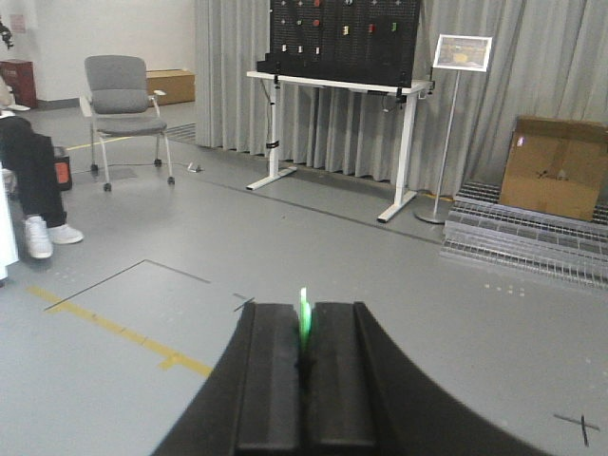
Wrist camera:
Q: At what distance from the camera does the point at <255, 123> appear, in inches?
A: roughly 167.1 in
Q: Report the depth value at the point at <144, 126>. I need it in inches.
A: roughly 134.0 in
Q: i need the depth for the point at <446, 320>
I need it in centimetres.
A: roughly 205.4 cm
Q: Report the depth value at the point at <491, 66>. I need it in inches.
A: roughly 123.8 in
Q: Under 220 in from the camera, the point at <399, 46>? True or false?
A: true
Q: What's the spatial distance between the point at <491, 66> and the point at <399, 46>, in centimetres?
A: roughly 82.3 cm
